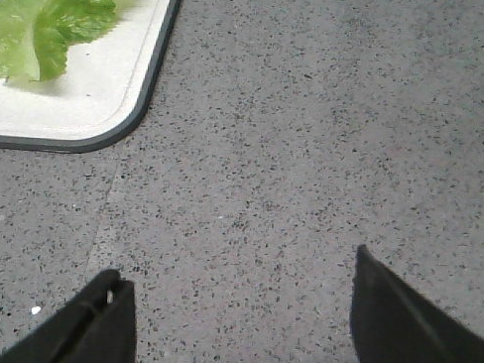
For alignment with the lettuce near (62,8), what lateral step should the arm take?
left by 13.8 cm
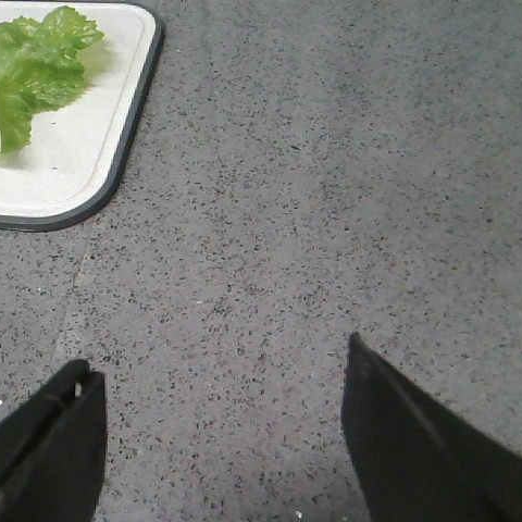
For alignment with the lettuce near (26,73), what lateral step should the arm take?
left by 13.8 cm
